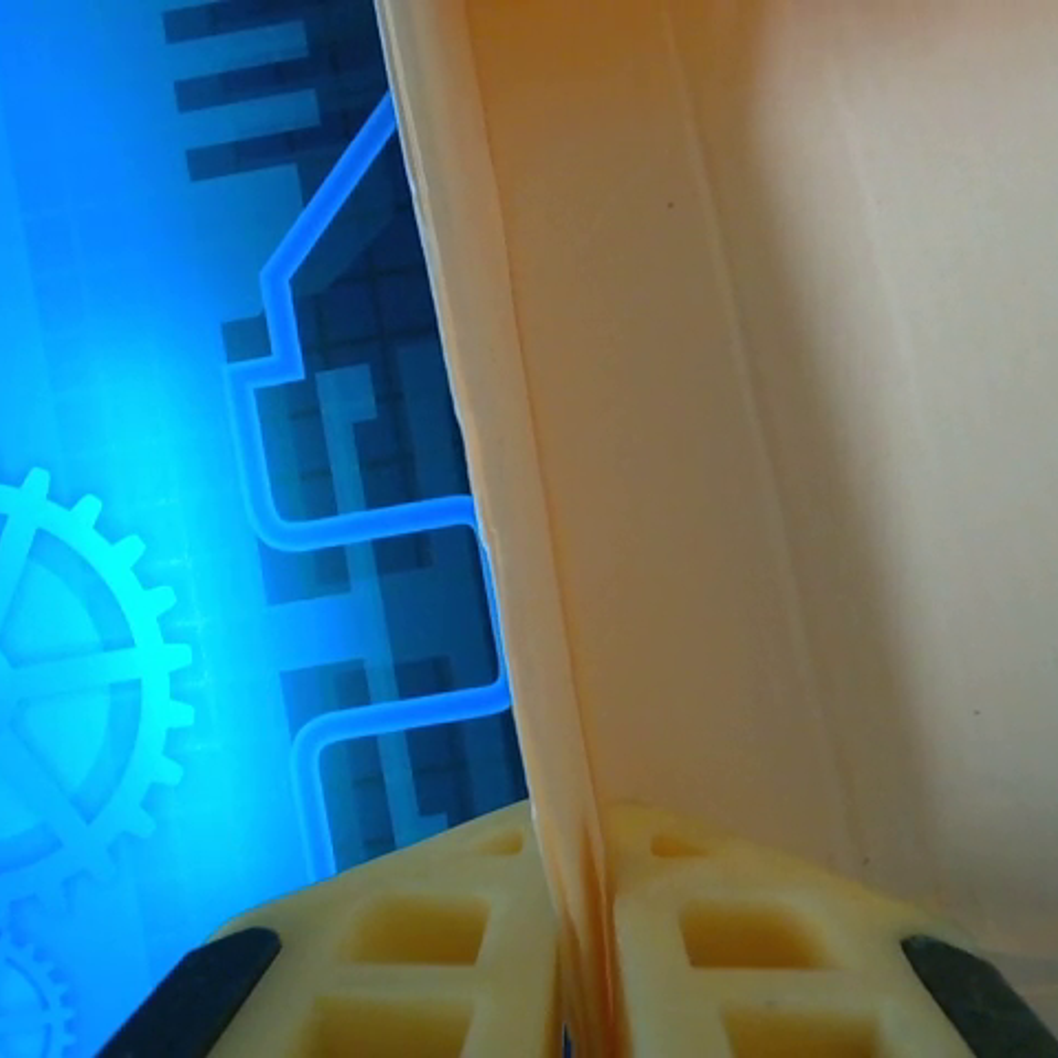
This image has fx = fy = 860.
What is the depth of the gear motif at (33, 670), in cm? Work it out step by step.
Real span ~ 26.0 cm
Endpoints: (33, 472), (33, 895)
Span in pixels = 895 - 472 = 423 px
Depth = focal length * real span / span in pixels = 860 * 26.0 / 423 = 52.9 cm
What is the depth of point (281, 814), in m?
0.519
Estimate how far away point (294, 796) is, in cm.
51.8
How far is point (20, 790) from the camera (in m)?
0.522
